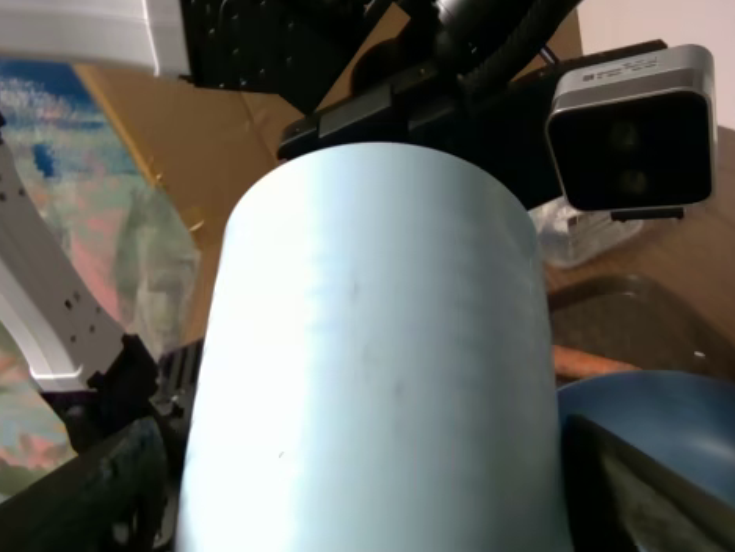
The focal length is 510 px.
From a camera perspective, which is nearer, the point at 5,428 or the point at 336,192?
the point at 336,192

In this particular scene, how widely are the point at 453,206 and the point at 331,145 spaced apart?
0.089m

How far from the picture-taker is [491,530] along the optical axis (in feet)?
0.221

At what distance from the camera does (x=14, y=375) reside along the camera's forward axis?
1.058m

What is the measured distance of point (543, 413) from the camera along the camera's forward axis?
0.279 ft

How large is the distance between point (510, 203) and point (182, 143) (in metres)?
0.856

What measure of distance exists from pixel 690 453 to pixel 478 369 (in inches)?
13.54

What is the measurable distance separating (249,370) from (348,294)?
20mm

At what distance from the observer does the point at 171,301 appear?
1.006 m

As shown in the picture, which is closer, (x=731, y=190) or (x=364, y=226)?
(x=364, y=226)

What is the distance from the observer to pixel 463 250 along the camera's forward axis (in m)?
0.088

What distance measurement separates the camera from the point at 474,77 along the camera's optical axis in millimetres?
211

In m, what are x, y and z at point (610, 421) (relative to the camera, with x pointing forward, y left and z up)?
(0.367, -0.173, -0.103)

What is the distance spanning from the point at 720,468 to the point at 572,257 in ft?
0.836

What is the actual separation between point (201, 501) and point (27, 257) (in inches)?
14.12

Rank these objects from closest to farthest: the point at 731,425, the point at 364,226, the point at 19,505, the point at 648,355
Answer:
the point at 19,505 → the point at 364,226 → the point at 731,425 → the point at 648,355

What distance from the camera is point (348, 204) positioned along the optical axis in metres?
0.089

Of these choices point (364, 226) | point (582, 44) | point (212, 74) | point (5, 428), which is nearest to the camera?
point (364, 226)

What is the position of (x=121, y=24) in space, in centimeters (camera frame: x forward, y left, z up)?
(22.3, 11.1, 11.3)

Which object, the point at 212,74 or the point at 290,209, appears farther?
the point at 212,74

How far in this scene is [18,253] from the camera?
1.138ft

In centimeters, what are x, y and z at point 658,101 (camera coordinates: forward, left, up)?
(13.6, -7.7, 4.6)

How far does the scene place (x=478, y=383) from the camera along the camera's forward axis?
0.252ft
